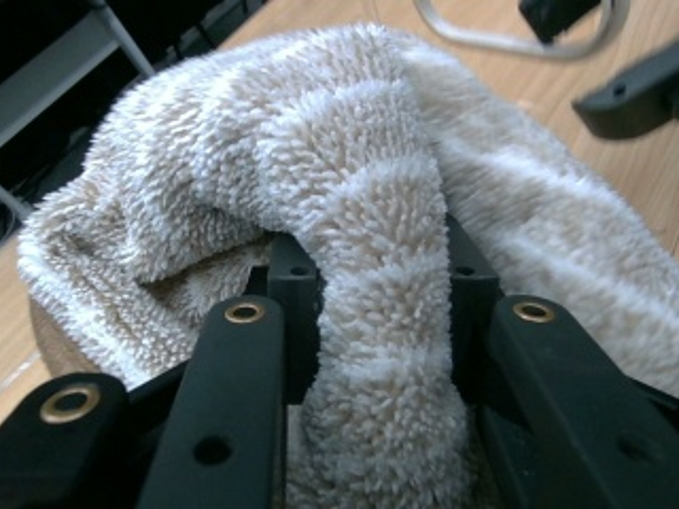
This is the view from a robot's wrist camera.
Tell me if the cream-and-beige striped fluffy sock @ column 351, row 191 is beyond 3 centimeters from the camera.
Yes
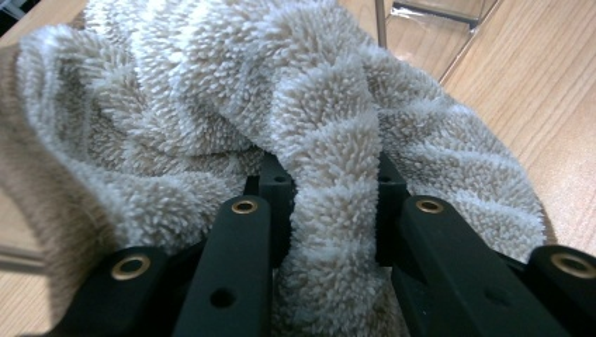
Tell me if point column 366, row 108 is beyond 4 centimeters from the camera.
Yes
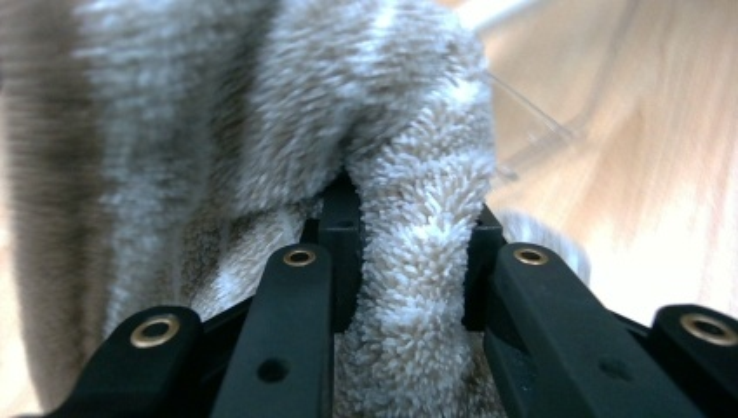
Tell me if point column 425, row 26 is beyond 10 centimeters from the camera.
No
